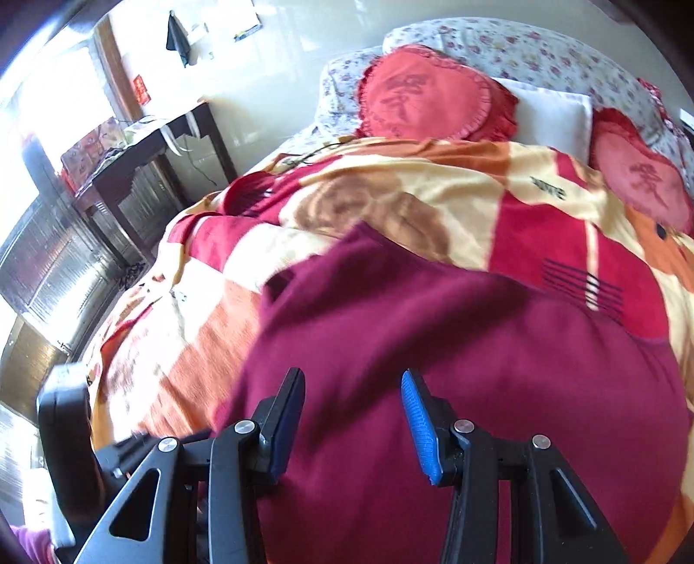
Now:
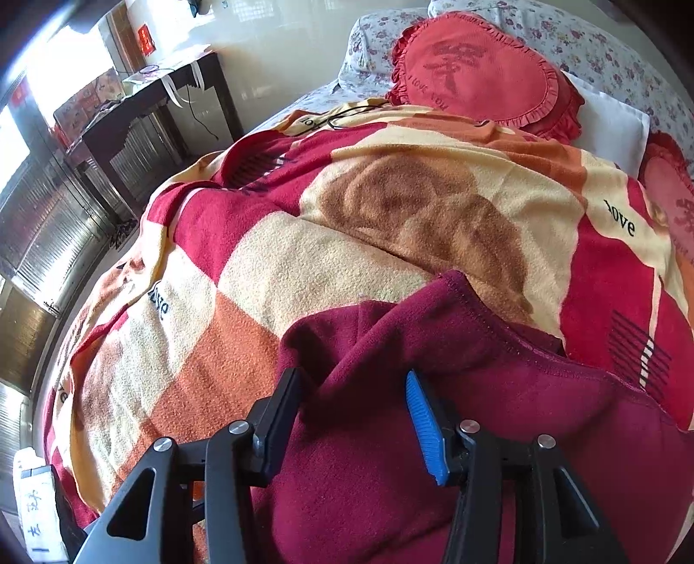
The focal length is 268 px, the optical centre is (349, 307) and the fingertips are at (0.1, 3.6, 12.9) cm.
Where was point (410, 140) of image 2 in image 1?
[354, 164]
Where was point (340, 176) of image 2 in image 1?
[306, 196]
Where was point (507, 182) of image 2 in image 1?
[427, 179]
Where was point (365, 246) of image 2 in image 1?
[321, 235]
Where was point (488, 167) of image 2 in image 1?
[411, 171]
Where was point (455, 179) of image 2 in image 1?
[386, 184]
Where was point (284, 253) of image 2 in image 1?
[268, 245]
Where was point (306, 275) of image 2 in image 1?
[282, 255]
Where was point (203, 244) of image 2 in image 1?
[213, 251]
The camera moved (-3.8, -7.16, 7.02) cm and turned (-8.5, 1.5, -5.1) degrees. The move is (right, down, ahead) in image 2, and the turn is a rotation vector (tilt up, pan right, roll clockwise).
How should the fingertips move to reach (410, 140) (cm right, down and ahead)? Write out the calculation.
Match in image 1: (354, 164)
Lens distortion: too large to triangulate
Depth by eye ≈ 20.1 cm
Right of the camera ≈ 5.5 cm
Down from the camera ≈ -14.9 cm
From the fingertips = (right, down, depth) - fingertips = (5.5, -14.9, 20.1) - (0.1, 3.6, 12.9) = (5.4, -18.5, 7.2) cm
Between the fingers? no
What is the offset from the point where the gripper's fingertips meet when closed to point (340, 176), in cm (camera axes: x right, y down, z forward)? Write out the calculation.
Match in image 1: (306, 196)
Lens distortion: small
With the camera's turn undone = (306, 196) rotated by (8.5, -1.5, 5.1) degrees = (308, 141)
Parallax in y = 141 - 176 = -35 px
Pixels from centre = 141 - 307 = -166 px
Depth = (focal length * move down - pixels from centre * move ahead) / parallax = (268 * (-7.16) - (-166) * 7.02) / (-35) = (-1918.88 - (-1165.32)) / (-35) = -753.56 / (-35) = 21.5 cm
Right of the camera ≈ -0.8 cm
Down from the camera ≈ -11.5 cm
From the fingertips = (right, down, depth) - fingertips = (-0.8, -11.5, 21.5) - (0.1, 3.6, 12.9) = (-0.9, -15.1, 8.6) cm
Between the fingers? no
